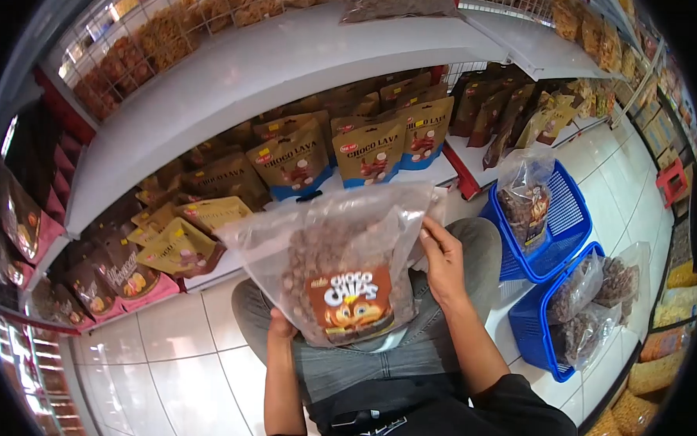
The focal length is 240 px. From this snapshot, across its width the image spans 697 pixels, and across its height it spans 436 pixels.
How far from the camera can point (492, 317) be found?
2.070 feet

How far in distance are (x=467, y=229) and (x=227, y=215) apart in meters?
0.51

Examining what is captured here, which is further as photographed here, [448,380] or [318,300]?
[448,380]

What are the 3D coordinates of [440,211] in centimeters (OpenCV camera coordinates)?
(15.1, -1.1, 37.2)

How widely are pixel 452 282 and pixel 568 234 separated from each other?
693mm

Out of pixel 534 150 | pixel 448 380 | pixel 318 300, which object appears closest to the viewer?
pixel 318 300

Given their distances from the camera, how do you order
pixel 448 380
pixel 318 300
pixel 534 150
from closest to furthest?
pixel 318 300 < pixel 448 380 < pixel 534 150

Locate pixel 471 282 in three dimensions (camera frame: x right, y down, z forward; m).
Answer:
(0.246, 0.128, 0.423)

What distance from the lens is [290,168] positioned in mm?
546

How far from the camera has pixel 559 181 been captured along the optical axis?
59.7 cm

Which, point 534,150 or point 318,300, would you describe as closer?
point 318,300

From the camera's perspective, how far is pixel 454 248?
358 mm

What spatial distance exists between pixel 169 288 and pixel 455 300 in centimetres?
76.1

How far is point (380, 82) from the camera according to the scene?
59.9 centimetres

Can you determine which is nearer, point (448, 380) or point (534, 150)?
point (448, 380)

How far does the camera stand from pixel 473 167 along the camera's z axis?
2.289ft

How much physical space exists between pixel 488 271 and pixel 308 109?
1.785ft

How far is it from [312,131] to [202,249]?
397 mm

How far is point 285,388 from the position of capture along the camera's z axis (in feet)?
1.21

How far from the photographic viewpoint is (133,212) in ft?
1.60

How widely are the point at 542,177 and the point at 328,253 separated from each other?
69.5 centimetres

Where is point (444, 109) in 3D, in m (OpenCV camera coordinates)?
(0.241, -0.270, 0.521)

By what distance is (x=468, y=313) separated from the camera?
34.2 centimetres
